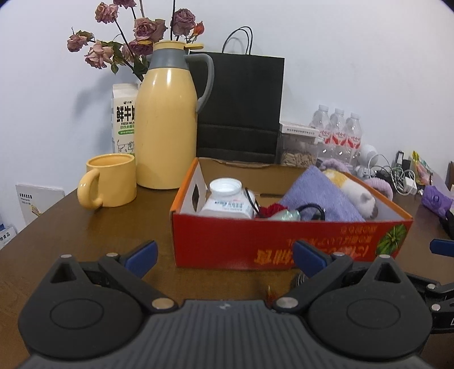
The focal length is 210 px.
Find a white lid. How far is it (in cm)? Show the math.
Pixel: (221, 187)
Edges: (209, 187), (241, 187)
Span in the image = 241 − 209 = 32 px
Real span ≈ 4.0 cm
Depth = focal length × real span / span in the image = 210 × 4.0 / 32 = 26.2 cm
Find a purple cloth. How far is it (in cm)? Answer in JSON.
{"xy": [312, 186], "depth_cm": 30.5}
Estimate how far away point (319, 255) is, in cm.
10.2
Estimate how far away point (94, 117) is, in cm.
60.7
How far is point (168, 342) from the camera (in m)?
0.04
